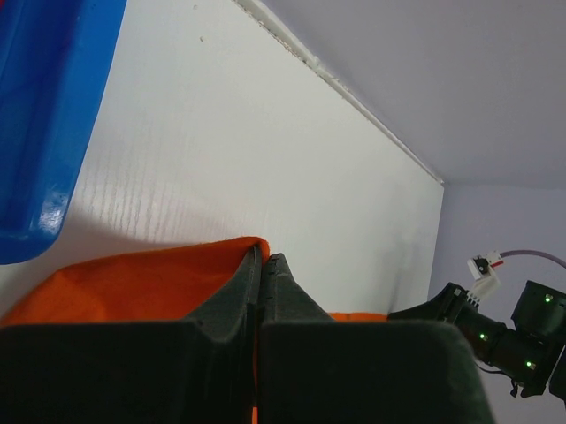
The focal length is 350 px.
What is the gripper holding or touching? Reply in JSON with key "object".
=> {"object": "orange cloth"}
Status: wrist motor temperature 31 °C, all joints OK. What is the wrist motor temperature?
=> 31 °C
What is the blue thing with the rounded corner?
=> A plastic tray or bin
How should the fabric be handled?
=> Pinch it firmly by an edge and lift slowly so it doesn't slip or bunch up.
how far is the point at <313, 211> from the cloth @ <133, 283> in real life
(Unit: centimeters) Answer in JSON.
=> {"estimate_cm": 21.3}
